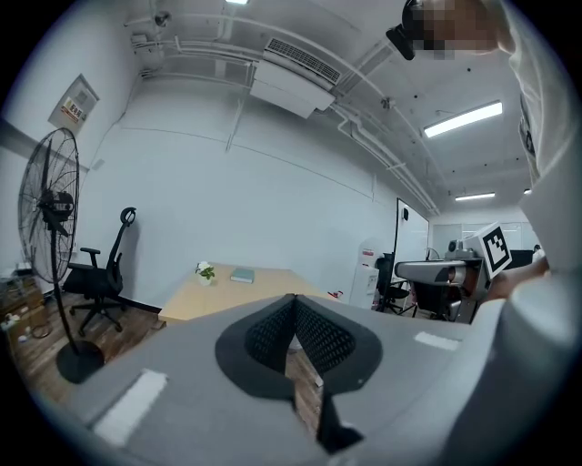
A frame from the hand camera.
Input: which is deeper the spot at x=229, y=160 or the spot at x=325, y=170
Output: the spot at x=325, y=170
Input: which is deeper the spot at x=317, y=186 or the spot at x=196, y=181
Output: the spot at x=317, y=186
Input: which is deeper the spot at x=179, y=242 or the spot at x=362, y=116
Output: the spot at x=362, y=116
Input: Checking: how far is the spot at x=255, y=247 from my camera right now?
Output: 151 cm
